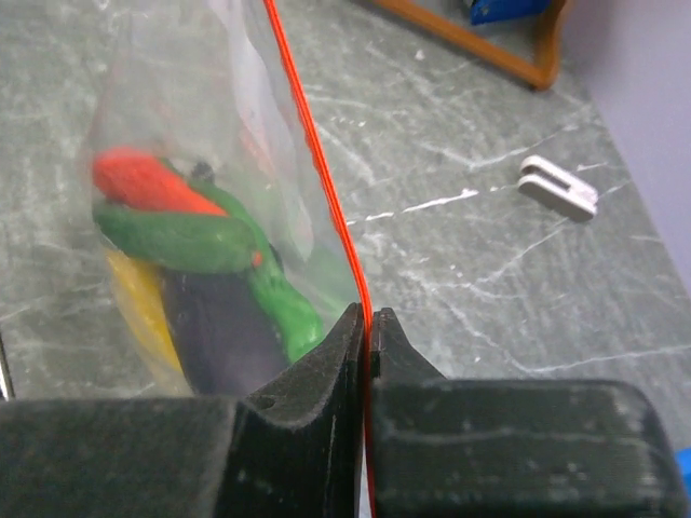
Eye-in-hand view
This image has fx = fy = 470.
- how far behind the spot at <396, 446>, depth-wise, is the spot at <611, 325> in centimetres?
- Depth difference is 48.3 cm.
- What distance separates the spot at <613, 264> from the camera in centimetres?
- The depth is 54.5 cm.
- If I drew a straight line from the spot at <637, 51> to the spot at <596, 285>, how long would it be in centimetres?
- I get 31.7 cm.
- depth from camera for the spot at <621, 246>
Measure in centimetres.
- About 56.1 cm.
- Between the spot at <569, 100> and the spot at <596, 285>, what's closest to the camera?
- The spot at <596, 285> is closest.
